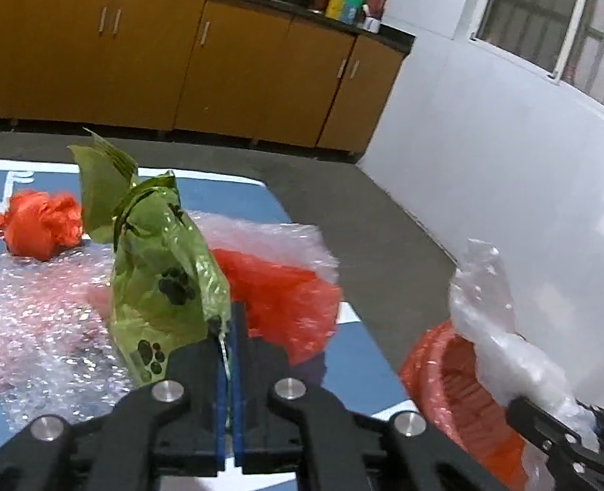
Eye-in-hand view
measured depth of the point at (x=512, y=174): 1.483 meters
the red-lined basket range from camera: 0.385 meters
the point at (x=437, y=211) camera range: 1.849 meters
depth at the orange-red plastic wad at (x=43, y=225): 0.274 meters
